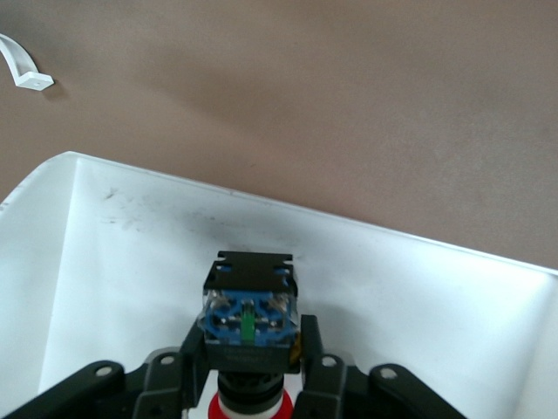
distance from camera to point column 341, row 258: 27.0 centimeters
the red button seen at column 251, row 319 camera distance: 13.5 centimeters
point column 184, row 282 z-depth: 25.3 centimeters
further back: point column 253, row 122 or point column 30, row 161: point column 30, row 161
